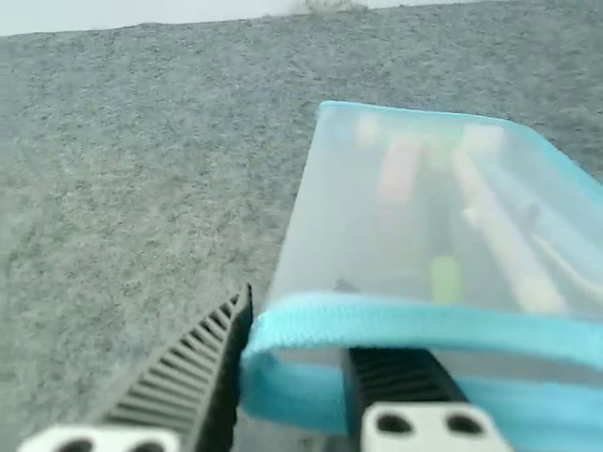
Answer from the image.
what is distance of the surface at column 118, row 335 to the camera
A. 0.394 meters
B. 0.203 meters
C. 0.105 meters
B. 0.203 meters
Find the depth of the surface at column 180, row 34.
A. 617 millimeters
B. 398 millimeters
B. 398 millimeters
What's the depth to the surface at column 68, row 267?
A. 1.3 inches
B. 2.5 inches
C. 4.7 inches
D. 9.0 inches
D. 9.0 inches
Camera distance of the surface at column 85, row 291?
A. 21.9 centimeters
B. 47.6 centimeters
A. 21.9 centimeters
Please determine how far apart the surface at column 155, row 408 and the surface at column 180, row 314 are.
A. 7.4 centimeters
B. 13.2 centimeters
B. 13.2 centimeters
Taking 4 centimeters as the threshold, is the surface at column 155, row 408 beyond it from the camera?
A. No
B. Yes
B. Yes
